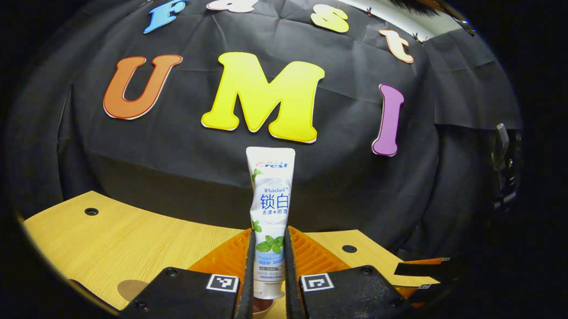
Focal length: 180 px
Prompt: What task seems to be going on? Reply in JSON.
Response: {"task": "holding a toothpaste tube with a gripper"}

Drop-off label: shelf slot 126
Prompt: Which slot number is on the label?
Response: The label gives slot 126.

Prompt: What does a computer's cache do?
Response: It keeps frequently used data close at hand so it can be accessed faster.

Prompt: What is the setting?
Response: A wooden table before a black cloth backdrop

Prompt: Say whether point (135,226) is located less than 0.2 m from the camera that shot this.
Response: no

Prompt: Assess if the white toothpaste tube at (271,203) is at a larger distance from the camera than point (262,53).
Response: no

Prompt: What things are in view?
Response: A white tube, a gripper with black-and-white markers, a wooden table, and colorful letters on a black cloth are in view.

